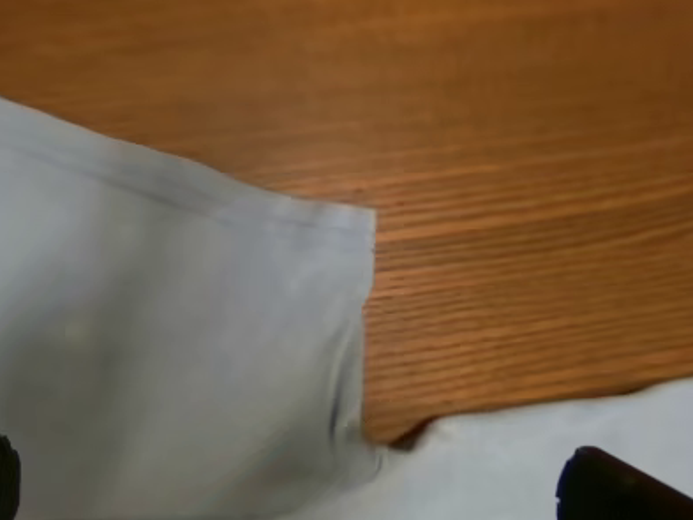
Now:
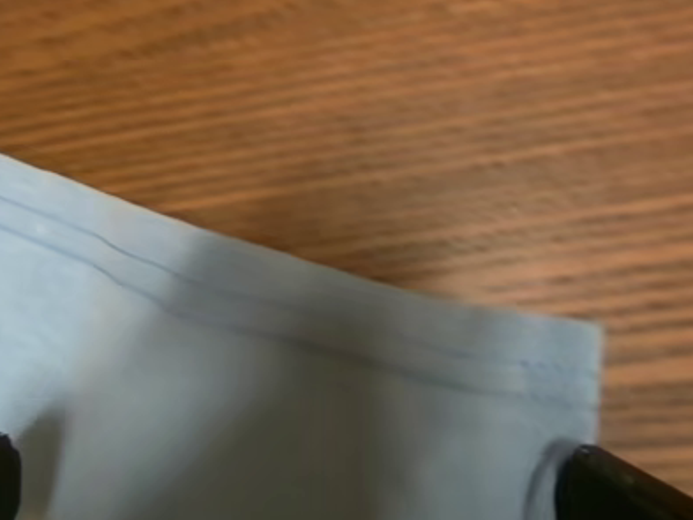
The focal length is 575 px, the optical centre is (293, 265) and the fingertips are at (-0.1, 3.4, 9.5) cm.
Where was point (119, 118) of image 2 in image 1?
[108, 93]
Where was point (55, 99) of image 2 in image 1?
[65, 79]
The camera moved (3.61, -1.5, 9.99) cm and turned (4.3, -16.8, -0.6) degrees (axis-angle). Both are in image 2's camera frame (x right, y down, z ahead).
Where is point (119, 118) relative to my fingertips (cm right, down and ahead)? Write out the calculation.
Same point in image 1: (108, 93)
Lens distortion: small
Without the rotation = (108, 93) rotated by (-4.3, 16.8, 0.6) degrees = (286, 145)
Shift in x = 286 - 119 = 167 px
Pixels from centre = 286 - 293 = -7 px
Depth = (focal length * move right - pixels from centre * move ahead) / shift = (575 * 3.61 - (-7) * 9.99) / 167 = (2075.75 - (-69.93)) / 167 = 2145.68 / 167 = 12.8 cm
Right of the camera = (x - centre x) * depth / focal length = (119 - 293) * 12.8 / 575 = -3.9 cm
Down from the camera = (y - centre y) * depth / focal length = (118 - 265) * 12.8 / 575 = -3.3 cm
Offset = (right, down, depth) - fingertips = (-3.9, -3.3, 12.8) - (-0.1, 3.4, 9.5) = (-3.8, -6.7, 3.3) cm
Is that point where the fingertips would close? no
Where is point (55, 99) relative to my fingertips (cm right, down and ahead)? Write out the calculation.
Same point in image 1: (65, 79)
Lens distortion: small
Without the rotation = (65, 79) rotated by (-4.3, 16.8, 0.6) degrees = (249, 135)
Shift in x = 249 - 55 = 194 px
Pixels from centre = 249 - 293 = -44 px
Depth = (focal length * move right - pixels from centre * move ahead) / shift = (575 * 3.61 - (-44) * 9.99) / 194 = (2075.75 - (-439.56)) / 194 = 2515.31 / 194 = 13.0 cm
Right of the camera = (x - centre x) * depth / focal length = (55 - 293) * 13.0 / 575 = -5.4 cm
Down from the camera = (y - centre y) * depth / focal length = (99 - 265) * 13.0 / 575 = -3.8 cm
Offset = (right, down, depth) - fingertips = (-5.4, -3.8, 13.0) - (-0.1, 3.4, 9.5) = (-5.3, -7.2, 3.5) cm
Is that point where the fingertips would close? no
